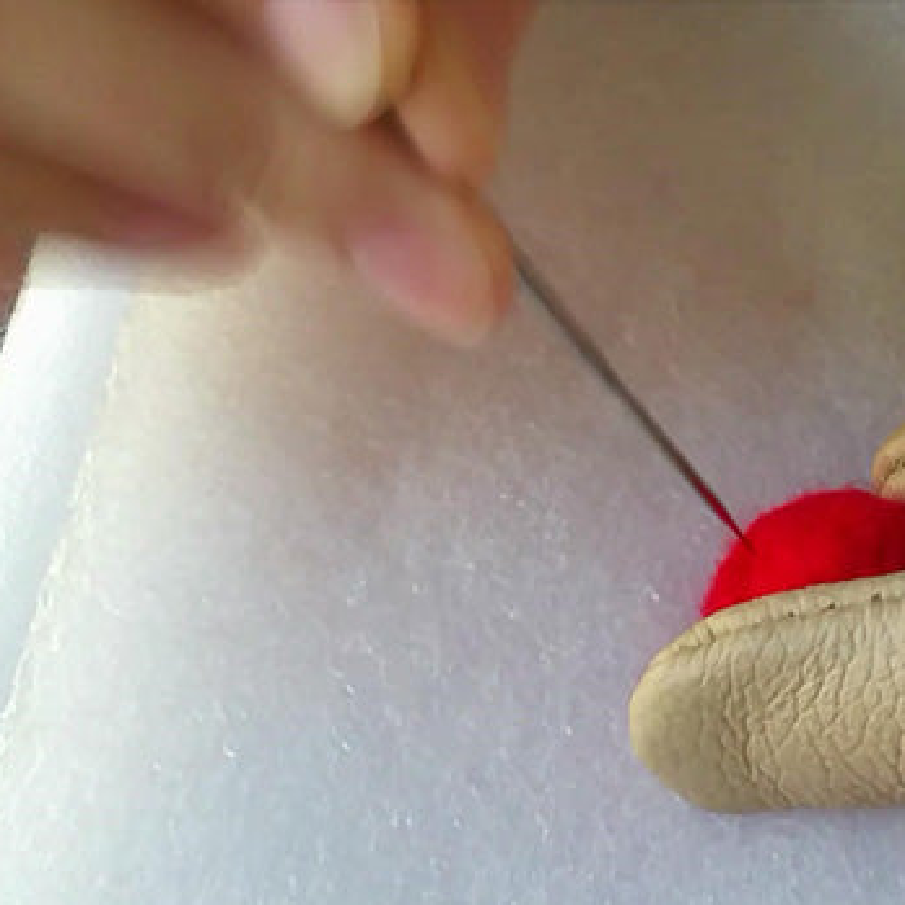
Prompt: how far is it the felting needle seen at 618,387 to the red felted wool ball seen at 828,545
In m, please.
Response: I get 0.022 m.

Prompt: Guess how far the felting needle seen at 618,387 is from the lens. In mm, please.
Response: About 239 mm.

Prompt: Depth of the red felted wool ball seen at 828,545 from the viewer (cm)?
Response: The depth is 23.7 cm.

